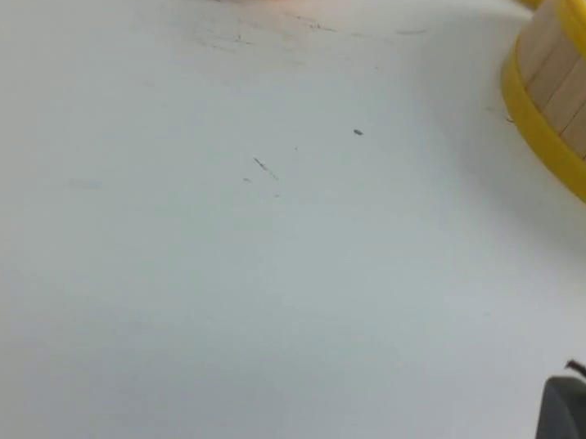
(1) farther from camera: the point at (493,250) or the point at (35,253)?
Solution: point at (493,250)
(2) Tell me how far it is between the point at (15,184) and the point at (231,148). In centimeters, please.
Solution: 8.8
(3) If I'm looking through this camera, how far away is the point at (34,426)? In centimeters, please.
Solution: 19.8
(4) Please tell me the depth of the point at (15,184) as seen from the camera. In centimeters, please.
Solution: 25.6
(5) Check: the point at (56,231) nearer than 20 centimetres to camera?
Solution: No.
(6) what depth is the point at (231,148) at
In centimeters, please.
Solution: 30.6
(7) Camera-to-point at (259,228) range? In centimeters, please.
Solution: 27.8
